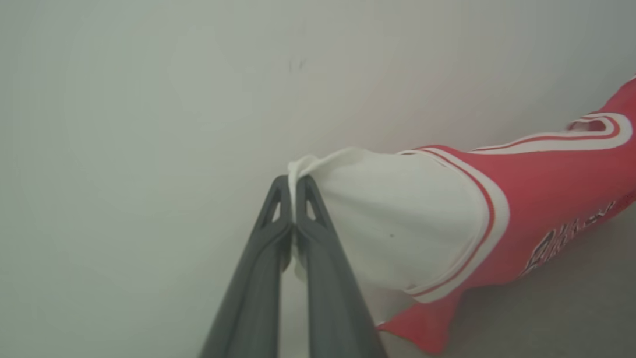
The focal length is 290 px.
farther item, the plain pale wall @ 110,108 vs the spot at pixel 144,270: the spot at pixel 144,270
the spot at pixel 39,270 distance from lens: 30.1 centimetres
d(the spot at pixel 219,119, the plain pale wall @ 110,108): 10.3 centimetres
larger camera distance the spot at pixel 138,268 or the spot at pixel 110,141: the spot at pixel 138,268
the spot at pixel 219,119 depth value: 28.9 centimetres
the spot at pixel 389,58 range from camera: 30.7 centimetres
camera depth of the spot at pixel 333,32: 28.4 centimetres
